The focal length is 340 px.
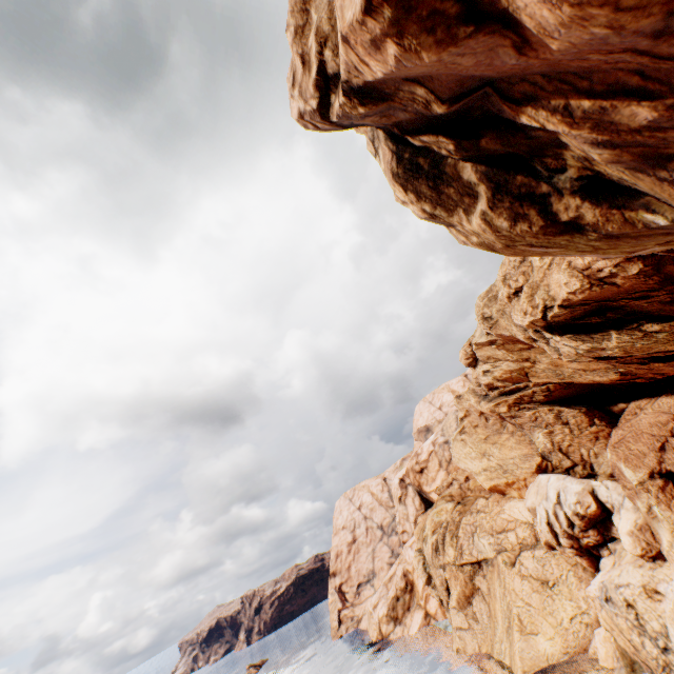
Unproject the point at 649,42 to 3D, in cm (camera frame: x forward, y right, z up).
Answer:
(299, 277, 261)

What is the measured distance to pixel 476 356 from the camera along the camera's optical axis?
4478 cm

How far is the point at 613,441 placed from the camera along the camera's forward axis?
3178 cm

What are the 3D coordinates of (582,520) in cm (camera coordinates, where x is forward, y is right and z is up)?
(3525, 2572, -1922)

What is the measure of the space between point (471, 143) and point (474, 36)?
338cm

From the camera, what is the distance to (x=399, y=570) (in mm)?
68125

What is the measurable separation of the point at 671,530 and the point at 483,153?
110ft

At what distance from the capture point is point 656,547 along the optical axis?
2711cm

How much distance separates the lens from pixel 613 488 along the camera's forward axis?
3181cm

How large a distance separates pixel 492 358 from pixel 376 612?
58808 millimetres

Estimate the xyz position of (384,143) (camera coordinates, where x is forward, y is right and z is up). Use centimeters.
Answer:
(930, 132, 534)

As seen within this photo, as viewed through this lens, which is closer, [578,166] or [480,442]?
[578,166]

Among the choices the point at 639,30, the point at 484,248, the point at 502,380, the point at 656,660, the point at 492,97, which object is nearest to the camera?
the point at 639,30

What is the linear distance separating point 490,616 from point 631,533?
83.5 feet

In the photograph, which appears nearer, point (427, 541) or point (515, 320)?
point (515, 320)

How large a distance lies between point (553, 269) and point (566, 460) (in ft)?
101

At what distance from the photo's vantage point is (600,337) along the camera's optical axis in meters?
22.1

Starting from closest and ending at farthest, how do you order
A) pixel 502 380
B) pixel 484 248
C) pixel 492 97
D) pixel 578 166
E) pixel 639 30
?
pixel 639 30
pixel 492 97
pixel 578 166
pixel 484 248
pixel 502 380

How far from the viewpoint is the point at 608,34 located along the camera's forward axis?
2.98 metres

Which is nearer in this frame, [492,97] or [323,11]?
[492,97]

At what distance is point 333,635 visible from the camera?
7862 centimetres

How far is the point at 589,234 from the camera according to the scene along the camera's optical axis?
22.4ft

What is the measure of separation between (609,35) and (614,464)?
125 ft
